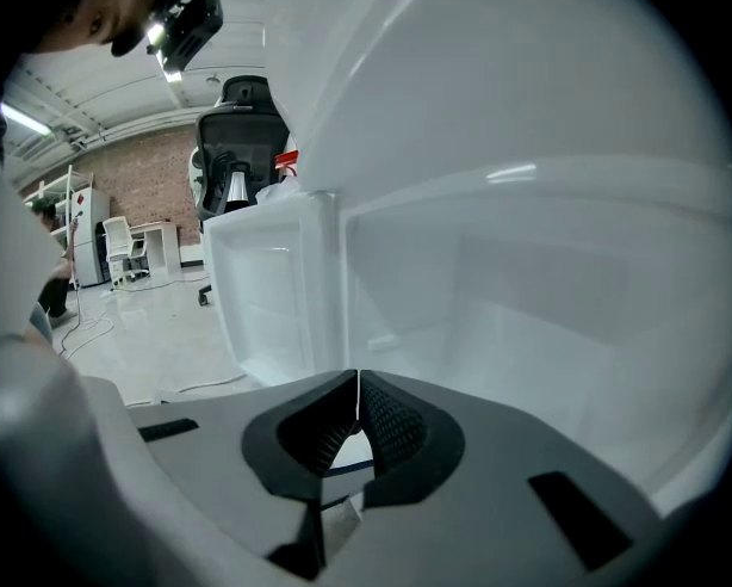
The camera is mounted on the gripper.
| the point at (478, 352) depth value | 0.222m |
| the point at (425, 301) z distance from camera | 0.235m |
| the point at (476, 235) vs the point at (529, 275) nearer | the point at (529, 275) |
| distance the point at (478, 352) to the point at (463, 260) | 0.129m |
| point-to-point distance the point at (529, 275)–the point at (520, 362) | 0.104m |
